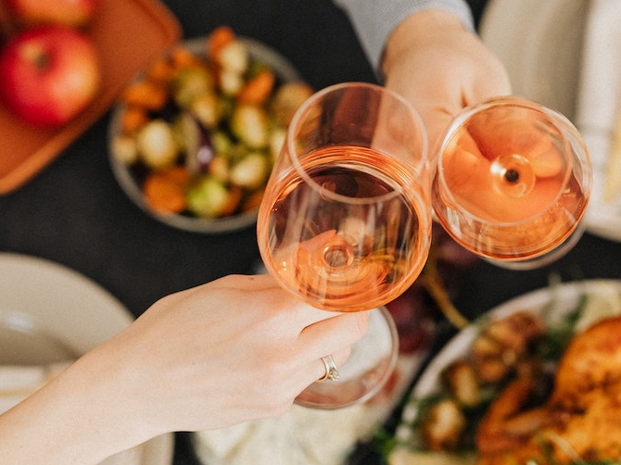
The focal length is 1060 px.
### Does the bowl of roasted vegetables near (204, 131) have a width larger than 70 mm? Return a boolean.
true

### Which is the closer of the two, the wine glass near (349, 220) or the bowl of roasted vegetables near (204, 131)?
wine glass

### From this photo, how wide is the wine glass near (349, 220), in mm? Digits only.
87

